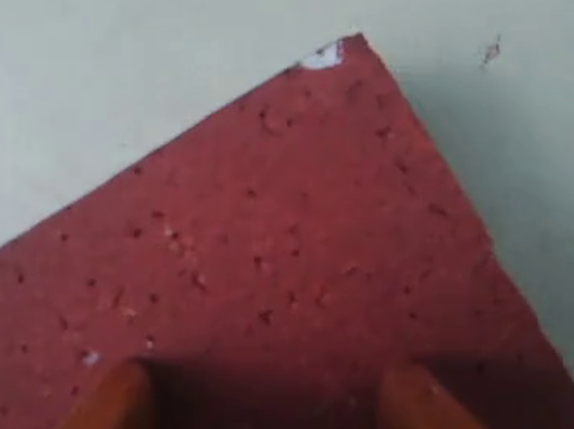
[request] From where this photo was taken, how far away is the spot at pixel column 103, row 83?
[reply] Along the camera's viewing axis, the spot at pixel column 103, row 83 is 16.6 cm out.
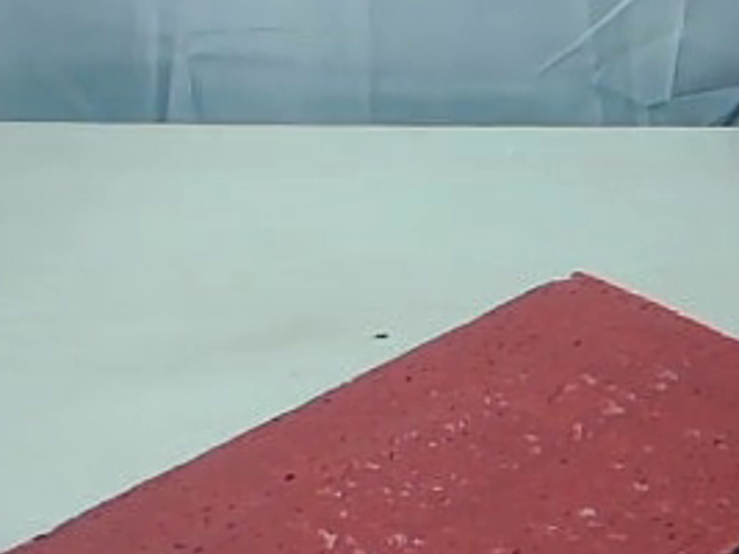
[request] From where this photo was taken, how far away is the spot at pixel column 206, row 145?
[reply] Along the camera's viewing axis, the spot at pixel column 206, row 145 is 66.7 cm out.
